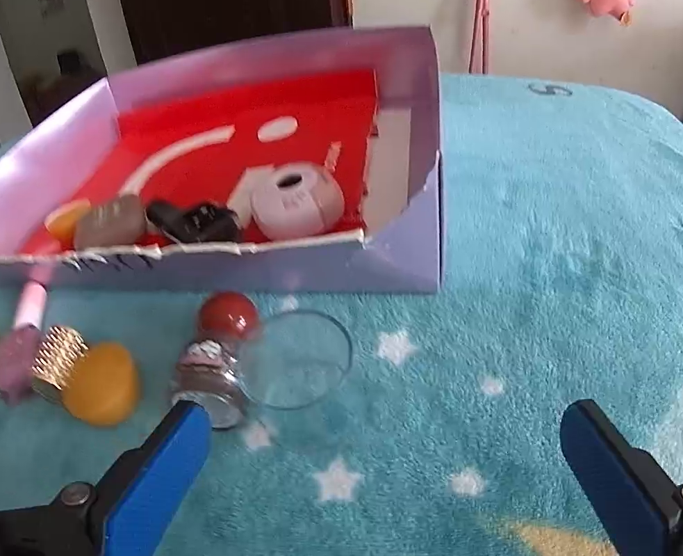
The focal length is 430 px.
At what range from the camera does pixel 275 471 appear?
0.14 m

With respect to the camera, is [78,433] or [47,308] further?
[47,308]

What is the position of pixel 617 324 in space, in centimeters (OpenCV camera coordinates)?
(11.7, 2.0, 15.4)

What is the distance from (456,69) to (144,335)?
125.8 cm

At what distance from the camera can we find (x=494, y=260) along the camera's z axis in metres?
0.19

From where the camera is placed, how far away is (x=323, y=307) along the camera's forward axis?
7.39 inches

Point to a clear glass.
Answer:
(300, 360)

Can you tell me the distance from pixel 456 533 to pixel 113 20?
1.69 m

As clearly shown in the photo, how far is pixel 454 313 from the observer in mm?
174

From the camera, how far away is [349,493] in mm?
128

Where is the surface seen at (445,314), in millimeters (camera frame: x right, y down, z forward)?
(44, 15, 175)

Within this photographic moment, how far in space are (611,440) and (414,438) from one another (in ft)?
0.24

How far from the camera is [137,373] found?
0.17 metres

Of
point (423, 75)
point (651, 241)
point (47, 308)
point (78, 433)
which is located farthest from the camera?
point (423, 75)

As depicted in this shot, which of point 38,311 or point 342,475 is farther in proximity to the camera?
point 38,311

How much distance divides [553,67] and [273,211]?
125.8cm

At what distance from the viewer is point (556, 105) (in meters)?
0.31

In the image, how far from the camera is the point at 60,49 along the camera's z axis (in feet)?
10.62
